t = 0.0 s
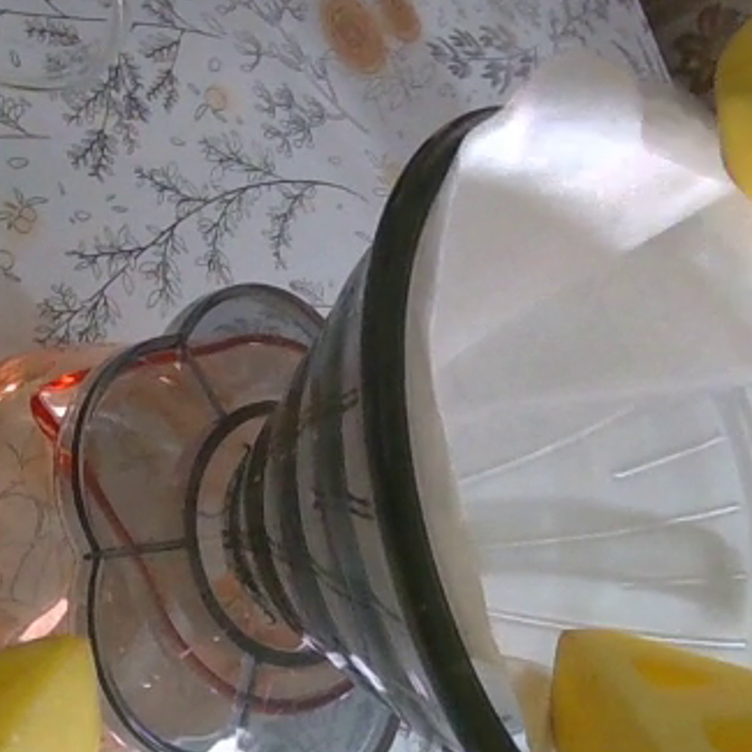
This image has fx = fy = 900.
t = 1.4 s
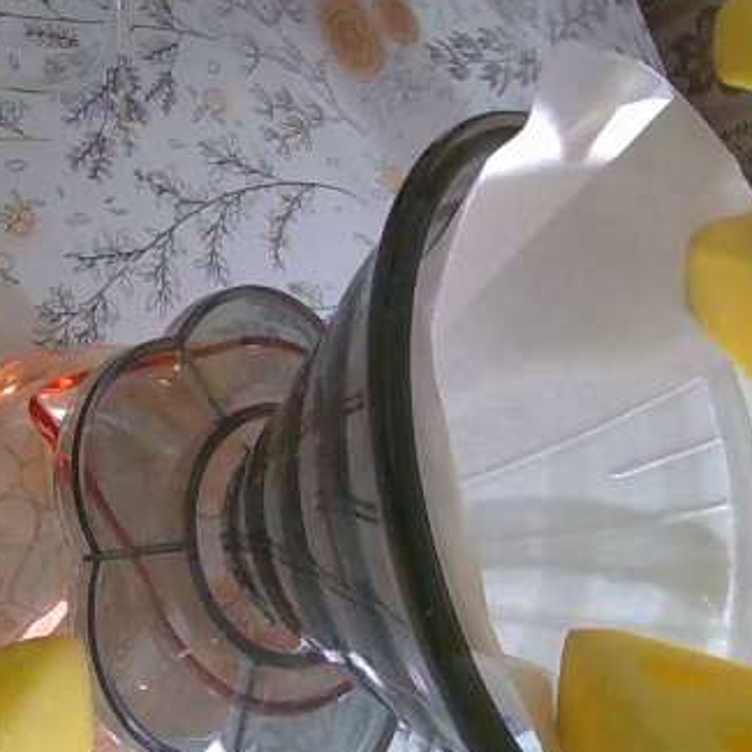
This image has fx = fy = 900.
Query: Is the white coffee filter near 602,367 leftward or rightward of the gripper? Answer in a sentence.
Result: For alignment with the white coffee filter near 602,367, the direction of travel is right.
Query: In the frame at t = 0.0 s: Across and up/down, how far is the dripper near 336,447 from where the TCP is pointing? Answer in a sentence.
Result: The end effector points straight at the dripper near 336,447 after shifting 0.1 centimetres right and 1.8 centimetres up.
